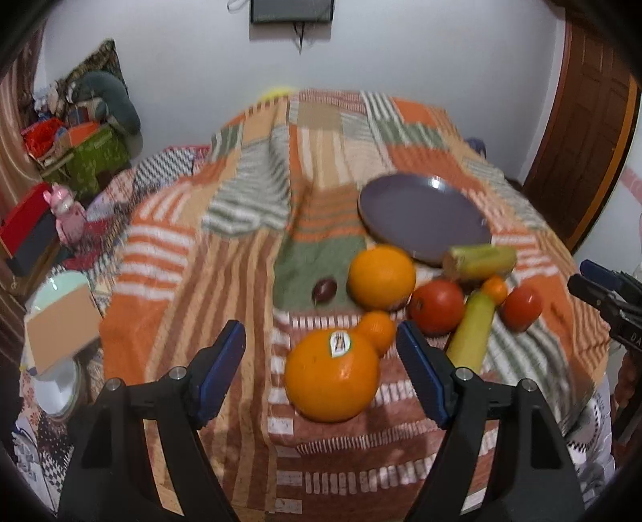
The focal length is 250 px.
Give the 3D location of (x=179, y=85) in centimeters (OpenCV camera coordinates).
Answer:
(-76.7, -93.9, 91.6)

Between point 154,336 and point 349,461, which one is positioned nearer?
point 349,461

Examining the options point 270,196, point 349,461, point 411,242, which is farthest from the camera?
point 270,196

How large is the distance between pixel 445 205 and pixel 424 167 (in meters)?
0.145

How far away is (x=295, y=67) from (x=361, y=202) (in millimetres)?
1157

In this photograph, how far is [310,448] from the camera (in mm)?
131

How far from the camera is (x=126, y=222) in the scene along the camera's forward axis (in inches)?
21.07

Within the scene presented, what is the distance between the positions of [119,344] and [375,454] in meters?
0.239

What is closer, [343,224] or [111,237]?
[343,224]

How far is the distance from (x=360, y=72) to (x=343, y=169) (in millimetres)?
1083

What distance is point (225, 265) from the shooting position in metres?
0.260

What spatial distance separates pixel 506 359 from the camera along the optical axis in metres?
0.164

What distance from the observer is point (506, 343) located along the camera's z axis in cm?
17.7

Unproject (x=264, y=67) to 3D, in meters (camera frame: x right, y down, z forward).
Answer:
(-0.296, -0.991, 0.964)

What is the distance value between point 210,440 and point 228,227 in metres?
0.238

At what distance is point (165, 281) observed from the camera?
0.224 m

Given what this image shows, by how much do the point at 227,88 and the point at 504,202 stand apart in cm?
133.3

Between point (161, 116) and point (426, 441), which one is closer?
point (426, 441)

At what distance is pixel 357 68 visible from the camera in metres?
1.029

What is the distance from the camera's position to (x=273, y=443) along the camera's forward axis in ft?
0.442

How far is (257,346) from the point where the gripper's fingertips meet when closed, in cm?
8.1

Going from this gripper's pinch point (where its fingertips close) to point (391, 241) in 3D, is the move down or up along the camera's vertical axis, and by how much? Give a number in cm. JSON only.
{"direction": "up", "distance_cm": 5.4}

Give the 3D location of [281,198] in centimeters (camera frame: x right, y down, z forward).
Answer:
(-5.7, -8.5, 33.6)

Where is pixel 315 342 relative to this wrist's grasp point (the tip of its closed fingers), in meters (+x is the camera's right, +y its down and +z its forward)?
(-0.004, 0.019, 0.024)

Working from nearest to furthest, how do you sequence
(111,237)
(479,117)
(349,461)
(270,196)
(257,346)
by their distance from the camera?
(349,461)
(257,346)
(270,196)
(111,237)
(479,117)

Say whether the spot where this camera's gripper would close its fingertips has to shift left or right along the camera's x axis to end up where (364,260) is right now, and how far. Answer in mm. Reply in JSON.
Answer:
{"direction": "right", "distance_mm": 38}

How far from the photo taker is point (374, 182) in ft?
1.150
